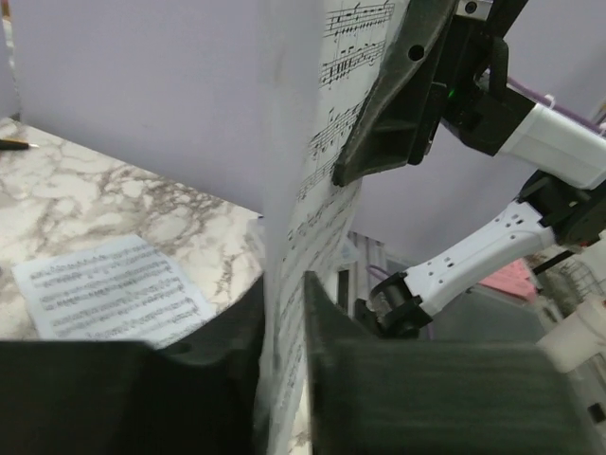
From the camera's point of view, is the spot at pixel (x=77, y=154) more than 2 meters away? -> No
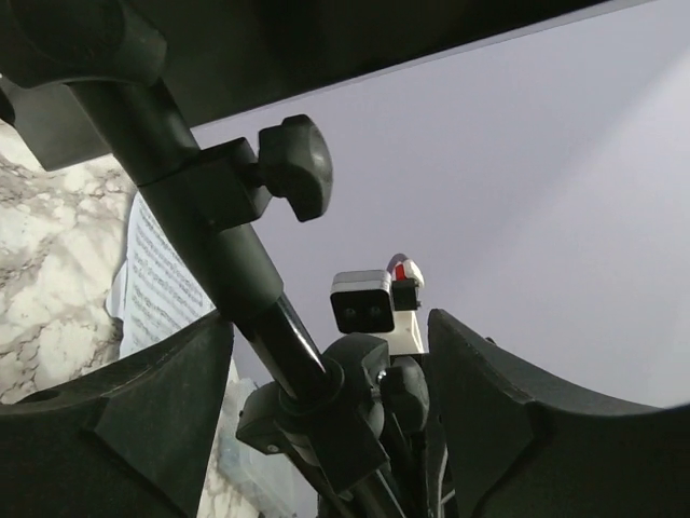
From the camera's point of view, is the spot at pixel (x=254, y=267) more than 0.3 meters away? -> No
